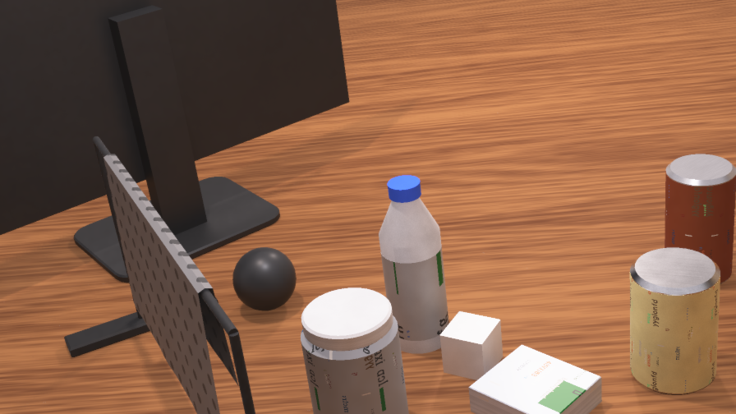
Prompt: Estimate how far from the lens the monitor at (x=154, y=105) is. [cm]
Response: It's about 120.5 centimeters away.

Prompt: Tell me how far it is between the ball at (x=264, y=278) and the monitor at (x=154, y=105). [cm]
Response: That's roughly 26.6 centimeters.

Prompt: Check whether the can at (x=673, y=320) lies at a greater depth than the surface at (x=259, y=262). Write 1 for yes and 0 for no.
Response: 0

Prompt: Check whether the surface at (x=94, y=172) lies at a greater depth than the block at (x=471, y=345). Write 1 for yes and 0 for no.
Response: 1

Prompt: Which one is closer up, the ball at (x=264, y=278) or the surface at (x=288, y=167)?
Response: The ball at (x=264, y=278), by the look of it.

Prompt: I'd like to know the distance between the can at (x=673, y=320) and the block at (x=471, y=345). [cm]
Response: 18.1 centimeters or so.

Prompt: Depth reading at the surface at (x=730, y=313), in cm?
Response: Its depth is about 101.6 centimeters.

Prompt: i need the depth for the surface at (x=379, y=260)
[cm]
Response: It's about 118.3 centimeters away.

